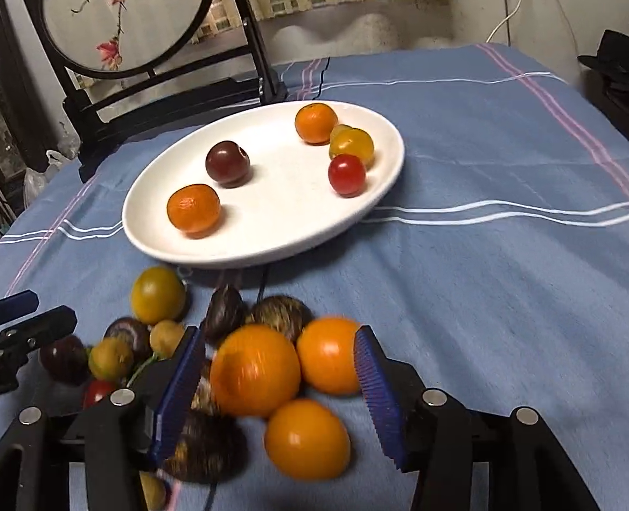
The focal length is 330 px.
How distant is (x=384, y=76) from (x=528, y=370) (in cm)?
46.7

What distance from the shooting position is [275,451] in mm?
118

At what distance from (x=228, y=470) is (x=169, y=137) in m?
0.477

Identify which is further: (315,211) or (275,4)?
(275,4)

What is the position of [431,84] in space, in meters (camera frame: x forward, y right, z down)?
(0.407, 0.172, -0.239)

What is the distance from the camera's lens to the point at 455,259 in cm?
19.9

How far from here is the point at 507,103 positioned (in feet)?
1.079

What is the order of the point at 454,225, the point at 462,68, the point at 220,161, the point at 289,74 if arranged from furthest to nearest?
the point at 289,74
the point at 462,68
the point at 220,161
the point at 454,225

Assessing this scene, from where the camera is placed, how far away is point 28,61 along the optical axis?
93.0 centimetres

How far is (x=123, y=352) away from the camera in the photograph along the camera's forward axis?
6.17 inches

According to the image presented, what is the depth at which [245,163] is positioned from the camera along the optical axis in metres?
0.291

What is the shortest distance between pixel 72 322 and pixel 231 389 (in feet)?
0.391

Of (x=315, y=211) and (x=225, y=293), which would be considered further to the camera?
(x=315, y=211)

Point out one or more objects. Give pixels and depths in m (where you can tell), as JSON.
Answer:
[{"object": "orange", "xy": [254, 377], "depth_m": 0.128}, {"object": "white plate", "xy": [279, 238]}, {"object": "red tomato", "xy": [346, 174], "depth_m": 0.244}]

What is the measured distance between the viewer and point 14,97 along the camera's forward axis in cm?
90.4

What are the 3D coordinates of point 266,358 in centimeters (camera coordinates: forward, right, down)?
(13.3, -1.9, 4.3)

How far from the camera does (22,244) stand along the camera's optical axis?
0.346 metres

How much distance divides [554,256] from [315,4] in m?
0.962
